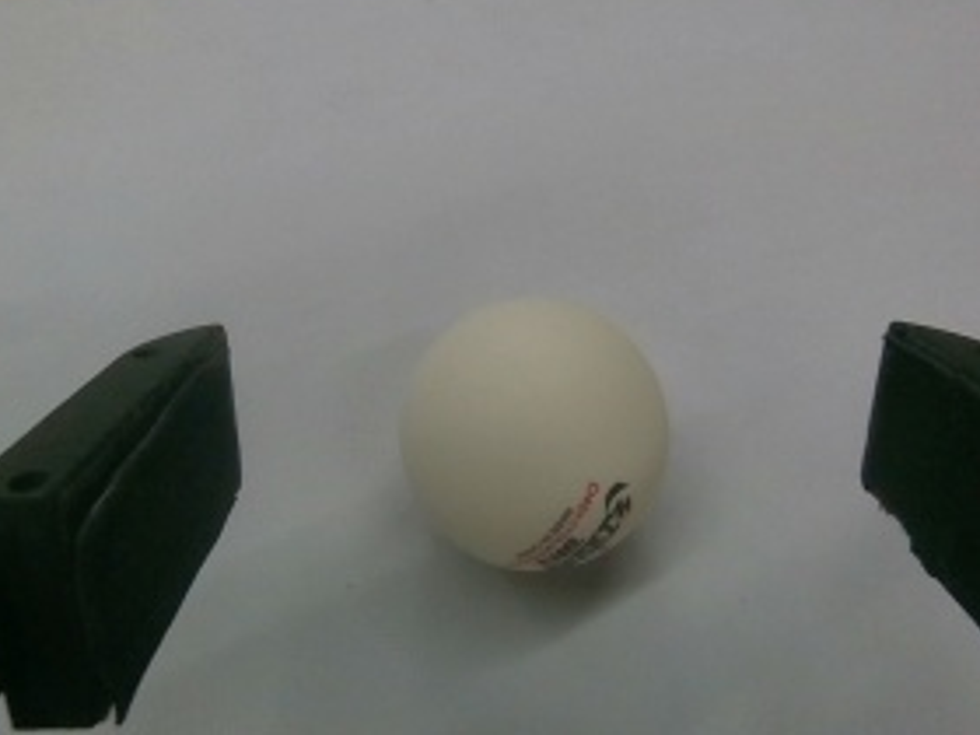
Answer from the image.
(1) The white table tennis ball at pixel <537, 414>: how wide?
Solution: 38 millimeters
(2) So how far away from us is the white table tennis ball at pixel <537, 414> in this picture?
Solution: 100 millimeters
